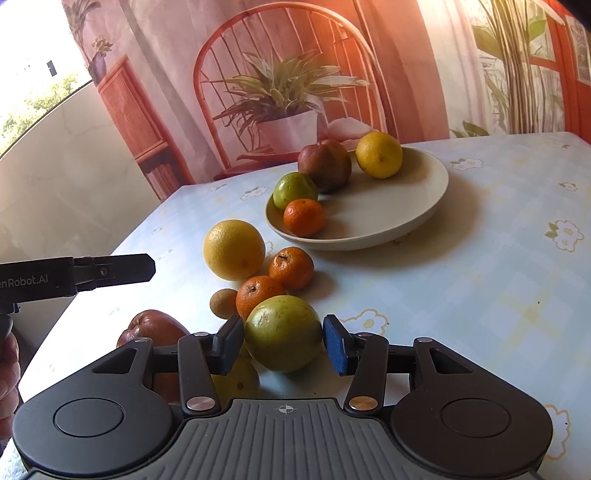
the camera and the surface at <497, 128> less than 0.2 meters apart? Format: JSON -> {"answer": false}
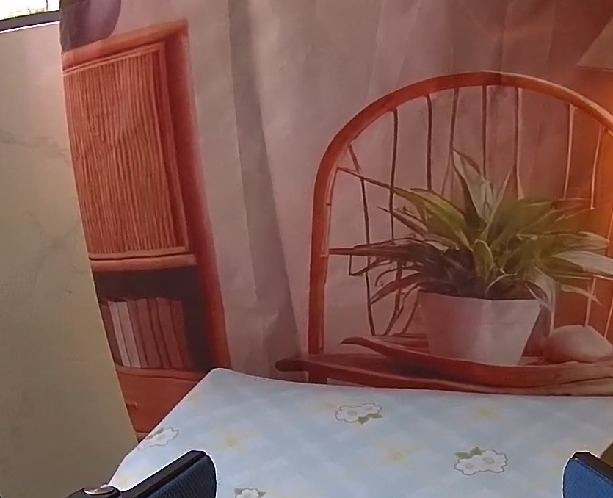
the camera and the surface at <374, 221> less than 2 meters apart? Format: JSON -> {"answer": true}
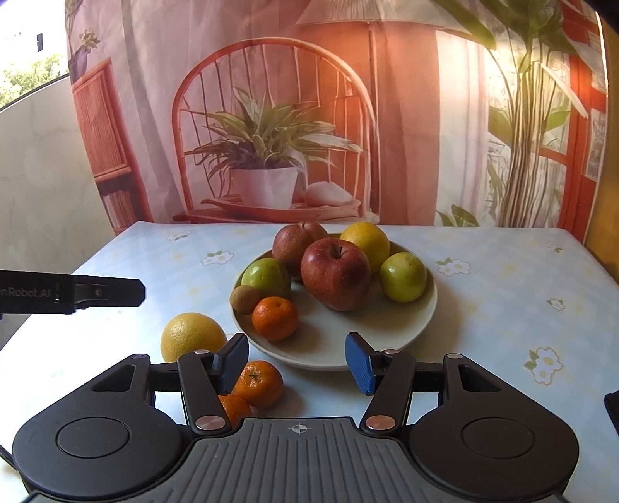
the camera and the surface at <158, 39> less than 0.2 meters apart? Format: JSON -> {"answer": false}
